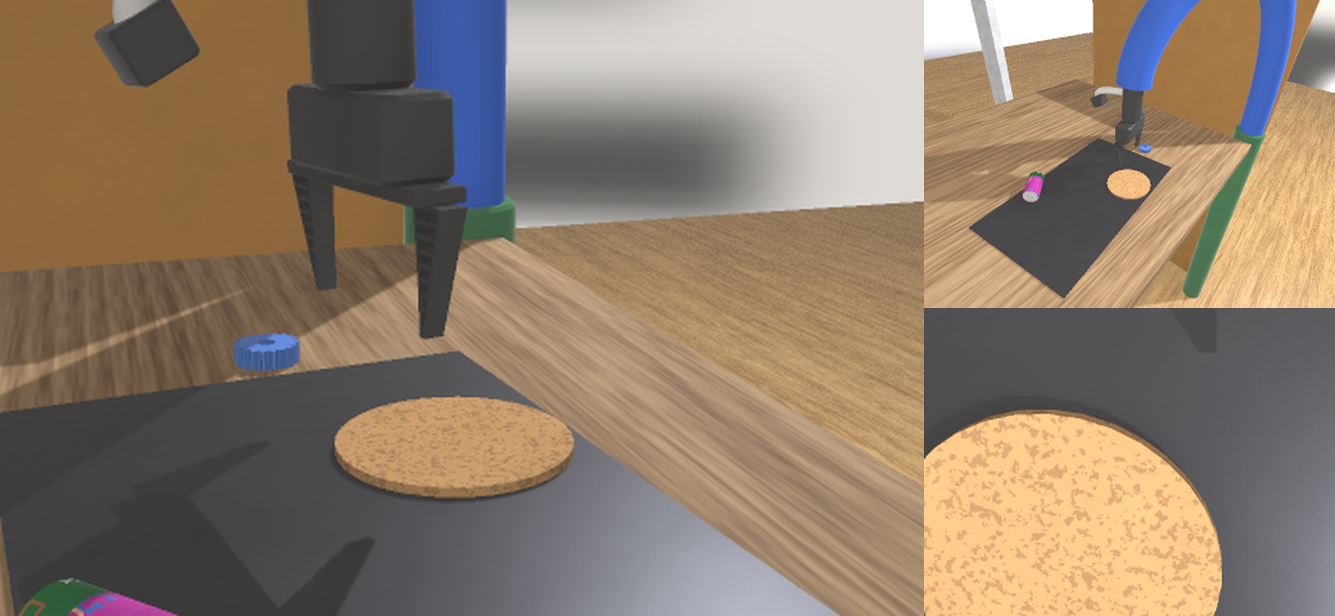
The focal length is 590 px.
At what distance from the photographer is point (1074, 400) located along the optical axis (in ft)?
0.53

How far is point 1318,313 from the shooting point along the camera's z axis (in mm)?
146

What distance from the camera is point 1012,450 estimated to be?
0.546 feet

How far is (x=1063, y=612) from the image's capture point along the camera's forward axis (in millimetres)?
186

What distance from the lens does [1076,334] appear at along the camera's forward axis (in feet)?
0.51

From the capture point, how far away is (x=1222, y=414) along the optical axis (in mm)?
159

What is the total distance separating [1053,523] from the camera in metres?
0.17

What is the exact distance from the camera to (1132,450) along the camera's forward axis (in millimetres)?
162

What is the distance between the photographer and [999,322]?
0.518 feet
